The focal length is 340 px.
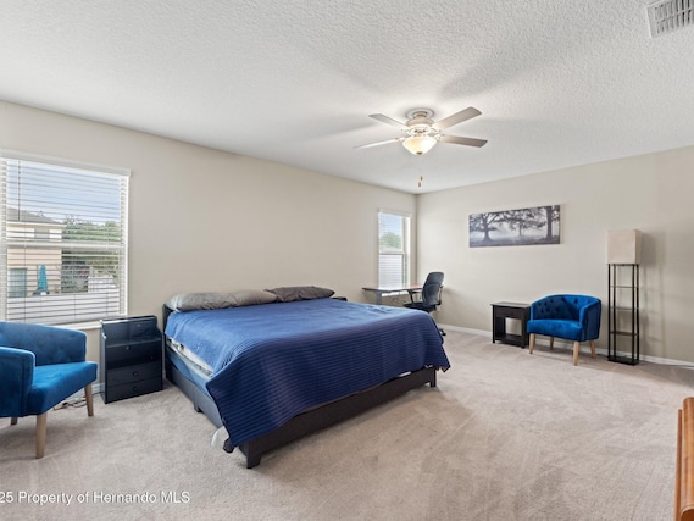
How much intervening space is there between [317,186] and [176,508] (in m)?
4.22

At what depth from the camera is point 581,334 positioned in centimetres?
397

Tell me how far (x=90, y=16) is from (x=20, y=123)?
1.80 meters

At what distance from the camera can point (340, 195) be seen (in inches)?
217

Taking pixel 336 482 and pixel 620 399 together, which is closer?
pixel 336 482

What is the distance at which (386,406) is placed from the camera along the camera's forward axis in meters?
2.89

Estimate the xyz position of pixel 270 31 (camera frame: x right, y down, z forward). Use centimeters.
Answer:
(-45, -136, 204)

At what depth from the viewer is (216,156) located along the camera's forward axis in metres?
4.20

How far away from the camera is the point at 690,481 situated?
2.13 ft

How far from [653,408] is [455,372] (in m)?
1.69

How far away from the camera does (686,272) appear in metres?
3.85

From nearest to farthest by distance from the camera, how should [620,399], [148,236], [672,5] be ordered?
[672,5], [620,399], [148,236]

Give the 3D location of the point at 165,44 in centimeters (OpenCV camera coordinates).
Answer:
(-114, -136, 218)

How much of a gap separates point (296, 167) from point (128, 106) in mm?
2238

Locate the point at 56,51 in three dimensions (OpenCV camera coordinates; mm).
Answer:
(-1894, -1364, 2295)

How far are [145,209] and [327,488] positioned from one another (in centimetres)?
323

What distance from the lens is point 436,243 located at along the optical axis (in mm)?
6436

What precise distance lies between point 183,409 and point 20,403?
105cm

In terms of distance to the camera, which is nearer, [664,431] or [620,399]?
[664,431]

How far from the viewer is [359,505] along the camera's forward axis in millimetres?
1748

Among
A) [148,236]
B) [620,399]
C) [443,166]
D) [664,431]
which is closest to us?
[664,431]

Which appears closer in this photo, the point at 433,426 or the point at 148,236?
the point at 433,426

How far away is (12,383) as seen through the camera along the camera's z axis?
85.4 inches
